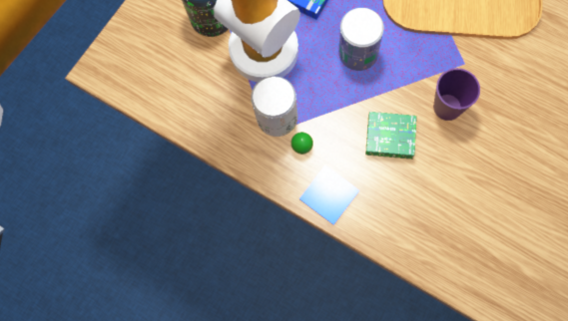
How far into the scene is pixel [365, 45], counting from the camera? A rough figure will do. Say it as you would aloud.
one hundred six centimetres
Compute the depth of the ball near [301, 143] in camera coordinates. A rough figure will do. Say it as you would aloud.
one hundred nine centimetres
How far does the camera sit from pixel [256, 79]? A rough figure will do. Say it as you would aloud.
one hundred fifteen centimetres
Has pixel [339, 54] got more than 70 centimetres of space between it and the camera? Yes or no?
yes
For pixel [310, 232] and pixel [366, 139], which is farther from the camera?
pixel [310, 232]
How far is pixel [310, 232] from the ball near [301, 143]? A rough figure will do. Say it as you would aloud.
eighty-four centimetres
What's the distance between pixel [336, 114] and pixel [366, 139]? A rough figure will do. Say it as you would aloud.
seven centimetres
